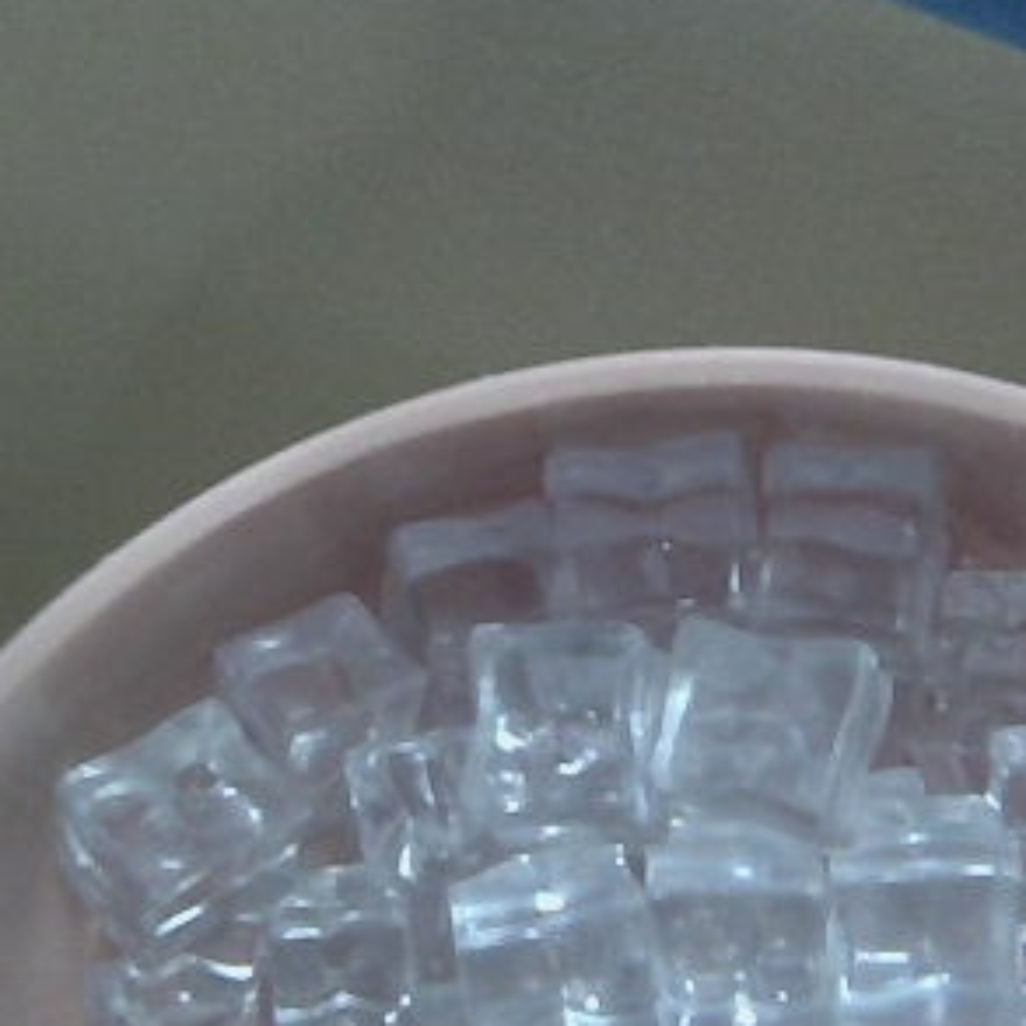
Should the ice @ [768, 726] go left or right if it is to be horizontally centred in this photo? left
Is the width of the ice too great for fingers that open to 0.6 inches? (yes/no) yes
